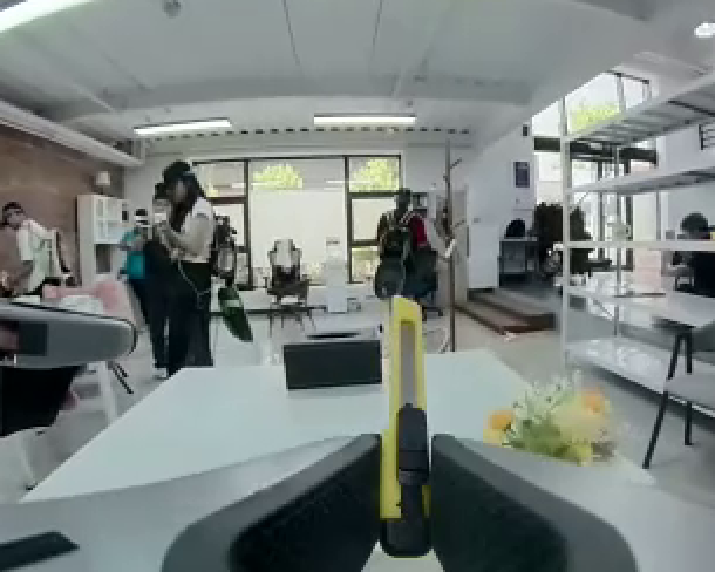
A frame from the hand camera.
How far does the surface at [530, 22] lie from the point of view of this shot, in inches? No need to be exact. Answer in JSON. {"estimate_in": 91}
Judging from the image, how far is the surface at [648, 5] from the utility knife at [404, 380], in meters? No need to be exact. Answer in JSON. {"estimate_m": 3.30}
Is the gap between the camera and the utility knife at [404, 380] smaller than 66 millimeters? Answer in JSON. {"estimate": false}
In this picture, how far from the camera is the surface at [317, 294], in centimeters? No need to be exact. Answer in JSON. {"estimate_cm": 539}
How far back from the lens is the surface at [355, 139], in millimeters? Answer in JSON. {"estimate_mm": 4999}
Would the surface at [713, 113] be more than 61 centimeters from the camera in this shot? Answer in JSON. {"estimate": true}
